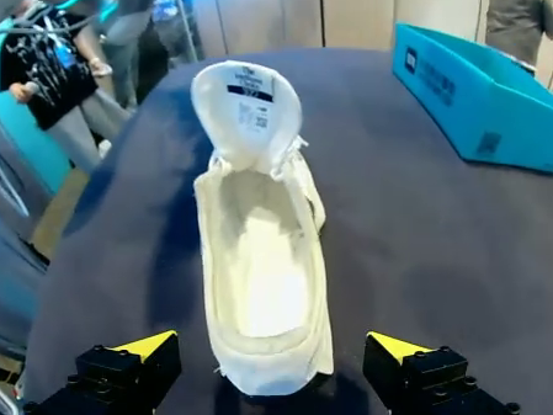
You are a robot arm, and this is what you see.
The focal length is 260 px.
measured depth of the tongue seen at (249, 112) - 6.7 inches.
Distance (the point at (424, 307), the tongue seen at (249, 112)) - 8.8 inches.
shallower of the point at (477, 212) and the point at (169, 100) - The point at (477, 212).
